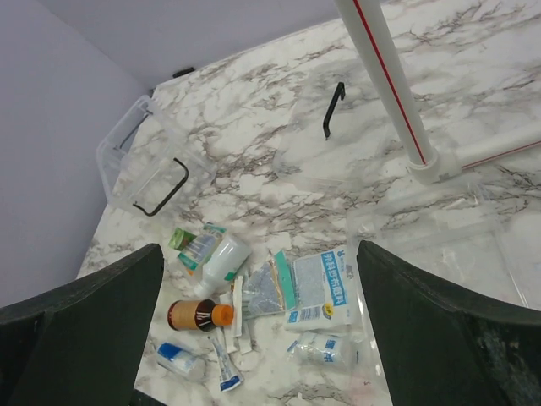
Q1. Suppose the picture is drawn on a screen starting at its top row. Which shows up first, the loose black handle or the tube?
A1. the loose black handle

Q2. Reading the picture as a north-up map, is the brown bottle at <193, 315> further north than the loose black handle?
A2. no

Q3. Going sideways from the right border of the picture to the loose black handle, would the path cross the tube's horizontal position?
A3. no

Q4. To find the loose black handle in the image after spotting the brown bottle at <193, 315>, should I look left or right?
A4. right

